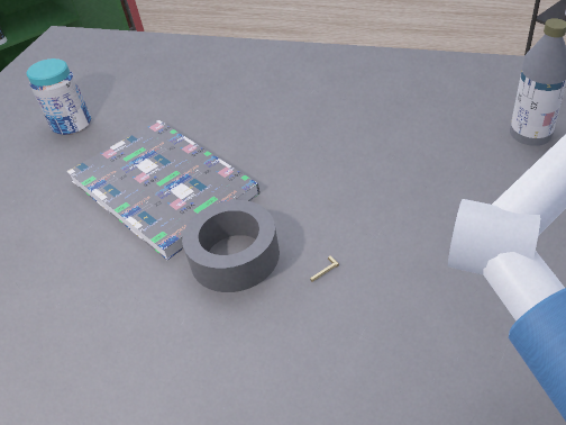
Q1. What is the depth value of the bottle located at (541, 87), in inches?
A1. 31.1 in.

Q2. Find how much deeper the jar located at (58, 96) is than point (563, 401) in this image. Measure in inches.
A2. 22.4 in.

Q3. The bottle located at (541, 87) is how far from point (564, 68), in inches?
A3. 1.6 in.

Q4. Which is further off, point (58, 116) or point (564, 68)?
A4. Point (58, 116).

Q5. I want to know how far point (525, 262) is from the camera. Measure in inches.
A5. 16.8 in.

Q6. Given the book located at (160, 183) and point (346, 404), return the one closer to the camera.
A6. Point (346, 404).

